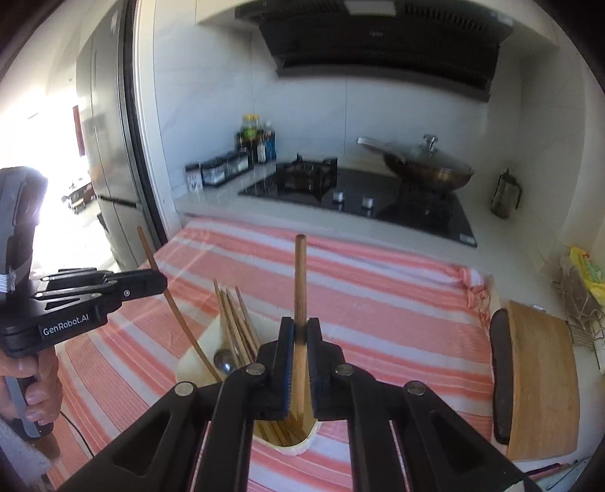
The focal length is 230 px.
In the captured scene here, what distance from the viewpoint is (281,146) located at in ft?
3.55

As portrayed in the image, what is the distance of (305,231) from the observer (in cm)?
58.5

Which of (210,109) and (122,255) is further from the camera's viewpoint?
(122,255)

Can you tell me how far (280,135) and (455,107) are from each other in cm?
84.2

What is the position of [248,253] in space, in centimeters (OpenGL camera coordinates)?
(-12.6, 2.1, -57.4)

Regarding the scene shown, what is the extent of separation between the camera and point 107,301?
4.33 inches

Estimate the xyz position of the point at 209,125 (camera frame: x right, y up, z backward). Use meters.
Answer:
(-0.372, 0.567, -0.797)

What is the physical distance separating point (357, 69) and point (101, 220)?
2.03m

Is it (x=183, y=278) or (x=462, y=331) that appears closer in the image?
(x=462, y=331)

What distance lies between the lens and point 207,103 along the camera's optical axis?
73.5cm

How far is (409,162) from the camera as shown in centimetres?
53.0

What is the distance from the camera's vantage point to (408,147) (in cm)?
60.0

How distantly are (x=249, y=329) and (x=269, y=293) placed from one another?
194mm

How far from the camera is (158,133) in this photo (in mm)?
598

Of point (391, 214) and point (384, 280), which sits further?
point (391, 214)

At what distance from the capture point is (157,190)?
0.69 meters

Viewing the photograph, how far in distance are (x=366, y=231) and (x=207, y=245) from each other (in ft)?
1.39
